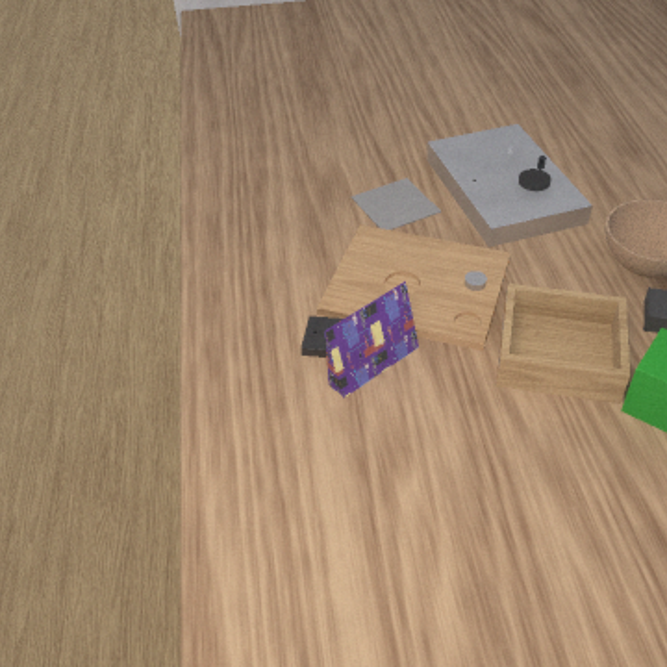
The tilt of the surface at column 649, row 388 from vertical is 0 degrees.
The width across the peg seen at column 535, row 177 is 4.3 cm.
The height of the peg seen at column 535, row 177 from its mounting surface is 0.6 cm.
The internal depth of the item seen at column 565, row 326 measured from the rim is 3.6 cm.
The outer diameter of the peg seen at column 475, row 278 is 2.6 cm.
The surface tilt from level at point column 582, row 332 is 0 degrees.
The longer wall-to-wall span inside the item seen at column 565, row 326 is 11.3 cm.
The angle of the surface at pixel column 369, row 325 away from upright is 17 degrees.
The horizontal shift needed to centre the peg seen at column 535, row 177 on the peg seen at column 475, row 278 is 20.5 cm.
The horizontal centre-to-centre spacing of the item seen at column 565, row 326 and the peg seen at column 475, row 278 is 13.5 cm.
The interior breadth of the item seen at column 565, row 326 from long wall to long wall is 10.1 cm.
